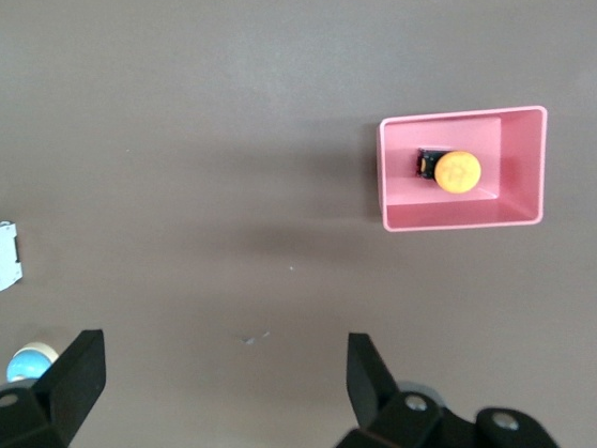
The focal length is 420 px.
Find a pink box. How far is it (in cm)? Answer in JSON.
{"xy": [505, 138], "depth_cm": 42.7}
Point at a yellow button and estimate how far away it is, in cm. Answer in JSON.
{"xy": [458, 169], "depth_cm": 37.2}
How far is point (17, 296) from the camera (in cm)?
54.4
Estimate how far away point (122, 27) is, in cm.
46.1
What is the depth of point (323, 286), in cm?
49.4
